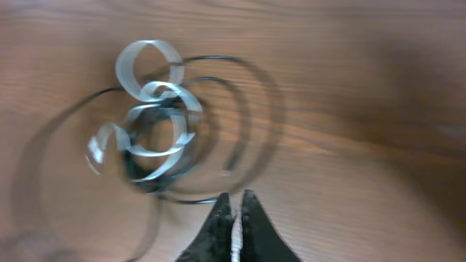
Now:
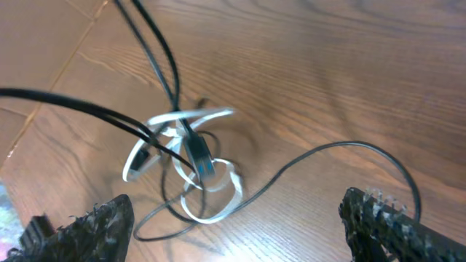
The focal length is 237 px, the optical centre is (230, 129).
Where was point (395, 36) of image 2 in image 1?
[284, 21]
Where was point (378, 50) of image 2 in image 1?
[273, 35]
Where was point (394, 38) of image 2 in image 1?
[283, 23]
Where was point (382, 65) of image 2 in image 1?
[280, 49]
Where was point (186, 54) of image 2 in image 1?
[77, 71]
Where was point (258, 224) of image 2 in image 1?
hidden
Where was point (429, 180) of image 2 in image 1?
[342, 140]
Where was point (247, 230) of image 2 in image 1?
hidden
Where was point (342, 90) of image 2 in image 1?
[252, 78]
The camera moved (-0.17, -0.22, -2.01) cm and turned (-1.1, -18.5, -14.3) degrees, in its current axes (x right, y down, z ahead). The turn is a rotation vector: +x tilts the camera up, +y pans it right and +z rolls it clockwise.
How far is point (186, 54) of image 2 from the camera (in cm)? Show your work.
In image 1: (77, 71)
Lens distortion: small
Corrected for the turn = (77, 71) rotated by (1.1, 18.5, 14.3) degrees = (185, 51)
Disparity in y = 51 - 54 = -3 px, too small to triangulate
Depth ≈ 50.8 cm
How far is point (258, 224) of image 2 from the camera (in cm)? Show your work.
In image 1: hidden, so can't triangulate
Depth ≈ 31.6 cm
